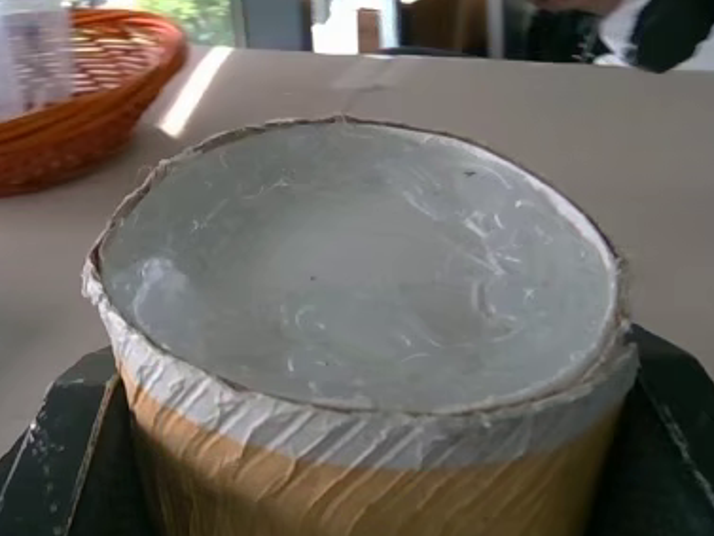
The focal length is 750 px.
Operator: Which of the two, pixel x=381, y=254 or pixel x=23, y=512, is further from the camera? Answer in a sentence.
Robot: In terms of distance to the camera, between pixel x=381, y=254 and pixel x=23, y=512 the larger belongs to pixel x=381, y=254.
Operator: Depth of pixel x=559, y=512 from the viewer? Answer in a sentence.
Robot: Pixel x=559, y=512 lies at roughly 7.2 cm from the camera.
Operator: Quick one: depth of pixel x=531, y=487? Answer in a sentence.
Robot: The distance between the lens and pixel x=531, y=487 is 6.7 cm.
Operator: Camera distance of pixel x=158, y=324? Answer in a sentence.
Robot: Measured from the camera, pixel x=158, y=324 is 6.9 cm away.
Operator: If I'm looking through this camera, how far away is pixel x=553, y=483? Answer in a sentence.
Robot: The camera depth at pixel x=553, y=483 is 6.9 cm.
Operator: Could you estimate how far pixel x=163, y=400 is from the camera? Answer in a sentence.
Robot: The z-distance from the camera to pixel x=163, y=400 is 6.7 cm.
